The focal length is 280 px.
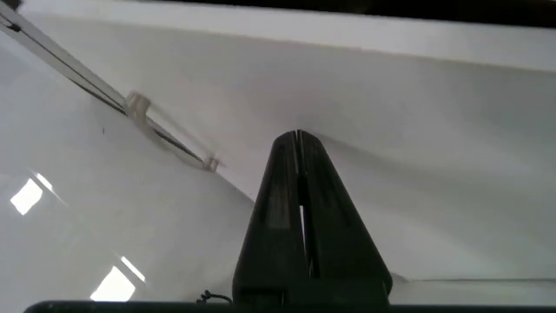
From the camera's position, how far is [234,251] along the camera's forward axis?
0.904 metres

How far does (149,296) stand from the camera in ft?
3.042

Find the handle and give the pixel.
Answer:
(138,109)

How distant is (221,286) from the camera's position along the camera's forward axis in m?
0.886
